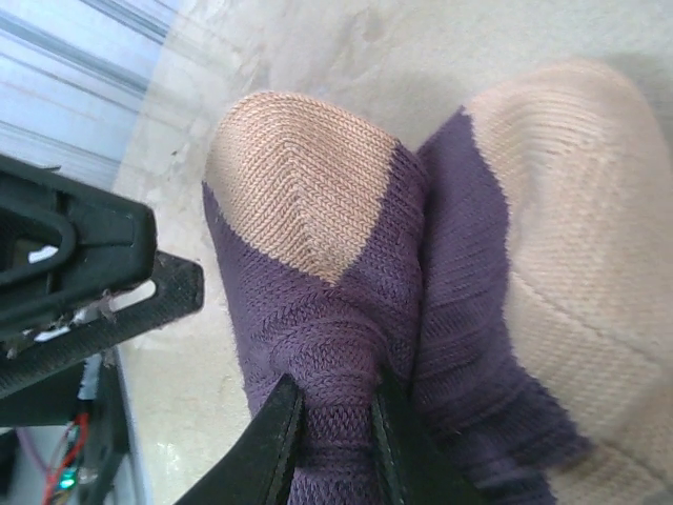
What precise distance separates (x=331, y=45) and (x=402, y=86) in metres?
0.060

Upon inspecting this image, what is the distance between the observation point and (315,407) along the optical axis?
74 mm

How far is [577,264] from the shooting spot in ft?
0.210

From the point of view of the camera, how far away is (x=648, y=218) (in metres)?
0.062

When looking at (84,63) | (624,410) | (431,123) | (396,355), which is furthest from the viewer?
(84,63)

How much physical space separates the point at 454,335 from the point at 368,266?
0.082 feet

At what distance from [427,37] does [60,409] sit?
34.4 centimetres

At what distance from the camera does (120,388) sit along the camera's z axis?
0.977 ft

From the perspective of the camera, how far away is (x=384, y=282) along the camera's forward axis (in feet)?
0.296

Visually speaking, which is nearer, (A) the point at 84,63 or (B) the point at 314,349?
(B) the point at 314,349

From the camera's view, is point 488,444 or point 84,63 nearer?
point 488,444

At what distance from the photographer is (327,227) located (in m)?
0.087

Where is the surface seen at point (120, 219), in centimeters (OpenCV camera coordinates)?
(-4.0, -0.6, 7.8)

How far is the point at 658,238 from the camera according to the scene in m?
0.062

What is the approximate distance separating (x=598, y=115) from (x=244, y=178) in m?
0.066

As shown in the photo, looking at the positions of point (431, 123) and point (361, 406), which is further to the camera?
point (431, 123)

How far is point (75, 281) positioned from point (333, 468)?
0.057m

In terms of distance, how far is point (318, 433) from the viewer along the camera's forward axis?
0.240ft

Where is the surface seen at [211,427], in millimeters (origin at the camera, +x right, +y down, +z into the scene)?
(-55, 80, 186)

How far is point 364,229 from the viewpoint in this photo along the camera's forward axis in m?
0.089

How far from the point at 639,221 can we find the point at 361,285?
5.0cm

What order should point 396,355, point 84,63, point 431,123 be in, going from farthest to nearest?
point 84,63, point 431,123, point 396,355

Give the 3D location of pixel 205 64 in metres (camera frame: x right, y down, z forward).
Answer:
(-0.102, -0.148, 0.328)
